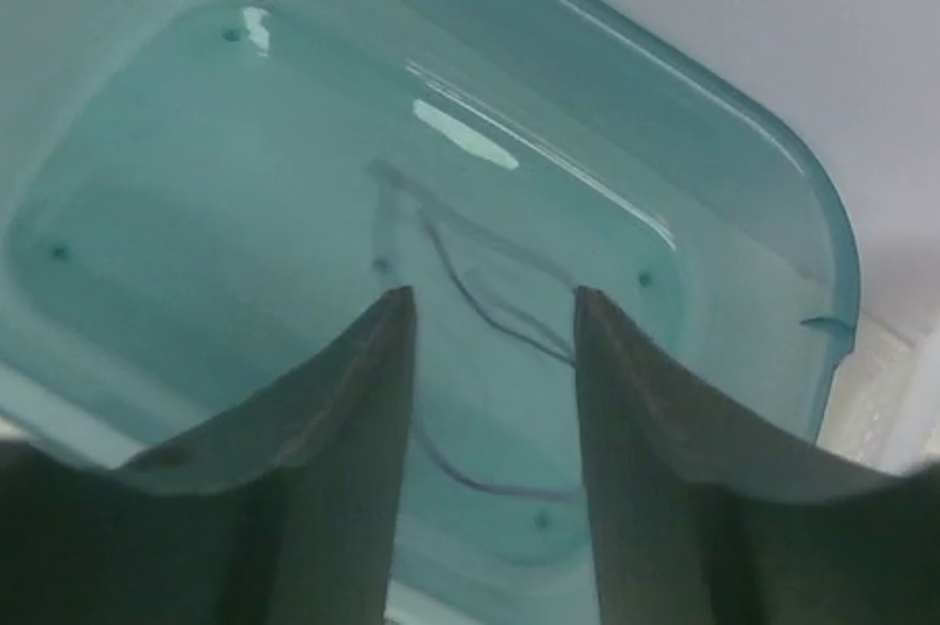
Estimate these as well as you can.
Locate the teal bin and estimate the distance from the camera (inches). Answer: (742, 170), 14.8in
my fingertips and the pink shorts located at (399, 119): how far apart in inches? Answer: not in view
